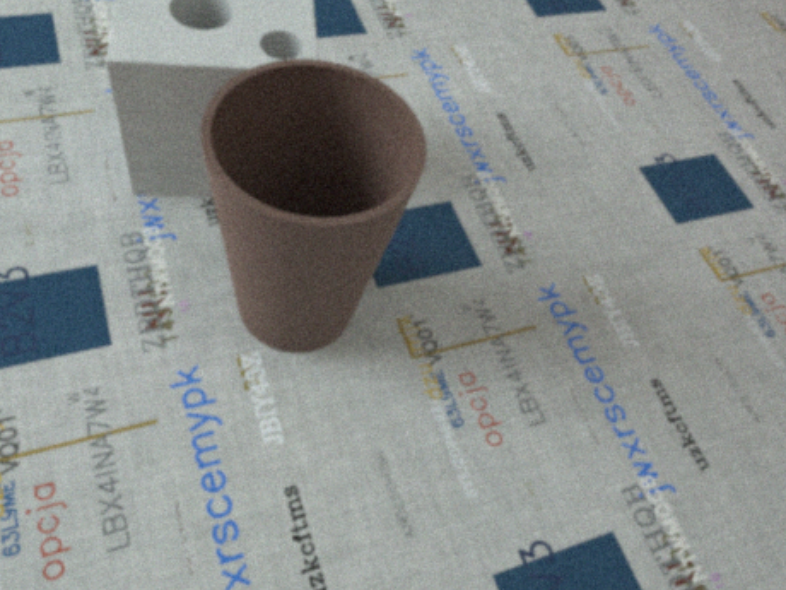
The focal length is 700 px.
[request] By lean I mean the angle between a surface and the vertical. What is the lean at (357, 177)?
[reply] 6°
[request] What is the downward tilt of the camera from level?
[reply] 56°
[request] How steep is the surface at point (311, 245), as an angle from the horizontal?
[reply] 84°
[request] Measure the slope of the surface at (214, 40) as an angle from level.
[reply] 0°
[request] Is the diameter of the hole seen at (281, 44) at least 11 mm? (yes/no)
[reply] Yes
